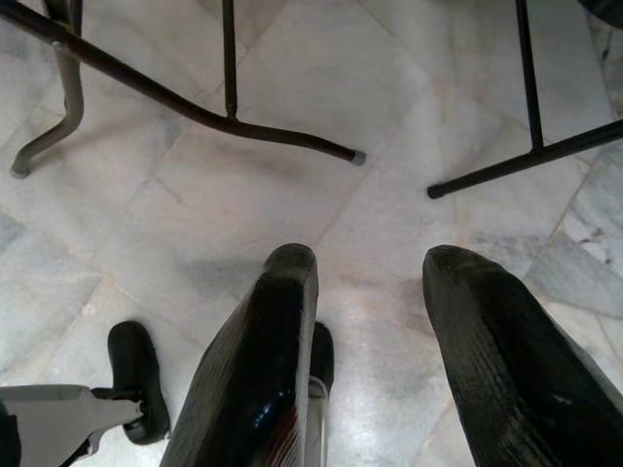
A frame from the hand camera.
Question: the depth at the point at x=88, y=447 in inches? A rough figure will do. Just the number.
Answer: 17

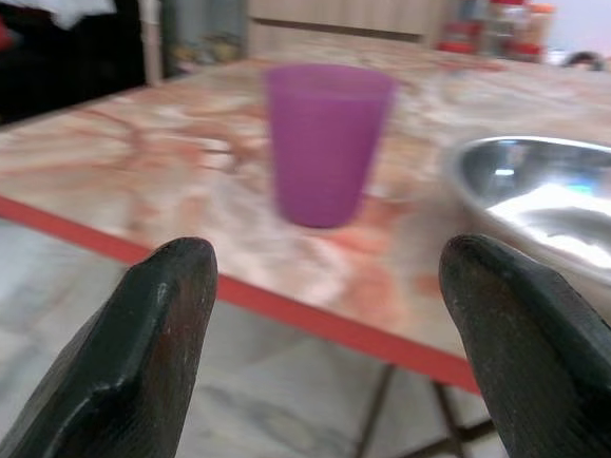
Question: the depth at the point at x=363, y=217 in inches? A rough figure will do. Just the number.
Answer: 10

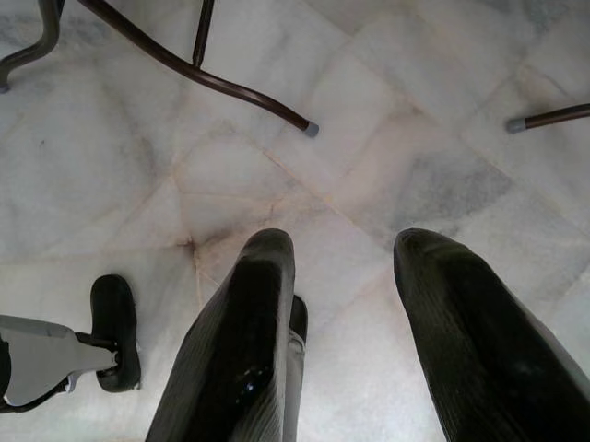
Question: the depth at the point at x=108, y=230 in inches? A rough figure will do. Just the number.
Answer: 27

